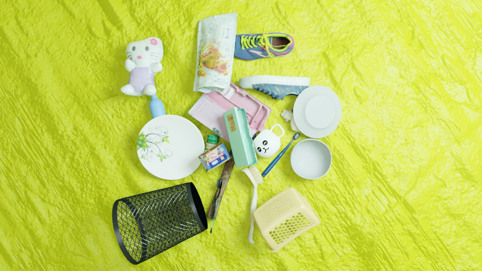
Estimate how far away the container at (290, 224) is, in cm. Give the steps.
Opposite edges: (260, 233), (308, 202)
Real size ≈ 18.5 cm
Apparent size = √((308 − 260)² + (233 − 202)²) = 57 px
Focal length ≈ 350 px
Depth = focal length × real size / apparent size = 350 × 18.5 / 57 = 113.6 cm
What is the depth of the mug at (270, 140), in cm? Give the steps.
Opposite edges: (256, 153), (283, 128)
Real size ≈ 12.0 cm
Apparent size = √((283 − 256)² + (153 − 128)²) = 37 px
Depth = focal length × real size / apparent size = 350 × 12.0 / 37 = 113.5 cm
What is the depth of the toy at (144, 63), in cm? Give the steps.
Opposite edges: (147, 37), (140, 95)
Real size ≈ 19.8 cm
Apparent size = √((147 − 140)² + (95 − 37)²) = 58 px
Depth = focal length × real size / apparent size = 350 × 19.8 / 58 = 119.5 cm
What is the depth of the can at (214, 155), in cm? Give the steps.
Opposite edges: (202, 163), (227, 149)
Real size ≈ 9.4 cm
Apparent size = √((227 − 202)² + (163 − 149)²) = 29 px
Depth = focal length × real size / apparent size = 350 × 9.4 / 29 = 113.4 cm
